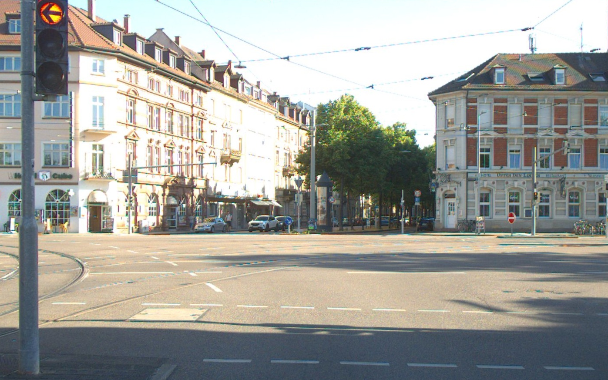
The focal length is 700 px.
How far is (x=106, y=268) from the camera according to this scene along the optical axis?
17.5 metres

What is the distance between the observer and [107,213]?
58870mm

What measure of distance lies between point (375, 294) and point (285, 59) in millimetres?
9187

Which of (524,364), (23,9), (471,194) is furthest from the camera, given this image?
(471,194)

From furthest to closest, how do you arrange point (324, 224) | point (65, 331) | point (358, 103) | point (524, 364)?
point (358, 103) → point (324, 224) → point (65, 331) → point (524, 364)

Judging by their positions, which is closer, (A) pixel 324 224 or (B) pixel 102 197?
(B) pixel 102 197

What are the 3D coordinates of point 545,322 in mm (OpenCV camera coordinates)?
(3402, 1768, 9759)

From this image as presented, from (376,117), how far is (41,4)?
217 ft

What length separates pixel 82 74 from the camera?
57.8 metres

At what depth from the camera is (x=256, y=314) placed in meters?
9.92

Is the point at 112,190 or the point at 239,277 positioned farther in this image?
the point at 112,190

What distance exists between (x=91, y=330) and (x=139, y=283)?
18.1 feet

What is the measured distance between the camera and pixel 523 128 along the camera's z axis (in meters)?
57.7

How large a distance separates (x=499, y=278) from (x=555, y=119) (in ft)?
151

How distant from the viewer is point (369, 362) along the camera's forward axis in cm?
700

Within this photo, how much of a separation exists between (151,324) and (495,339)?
14.0 feet

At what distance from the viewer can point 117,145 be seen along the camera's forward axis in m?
59.7

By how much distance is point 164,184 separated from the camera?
67332 millimetres

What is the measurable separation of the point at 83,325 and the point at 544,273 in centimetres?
1183

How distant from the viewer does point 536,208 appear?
57.4 meters

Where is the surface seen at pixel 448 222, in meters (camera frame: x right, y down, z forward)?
(12.23, 2.61, 59.15)

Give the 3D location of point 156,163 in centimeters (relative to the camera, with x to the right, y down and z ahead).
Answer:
(-1396, -240, 6686)

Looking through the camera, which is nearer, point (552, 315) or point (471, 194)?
point (552, 315)
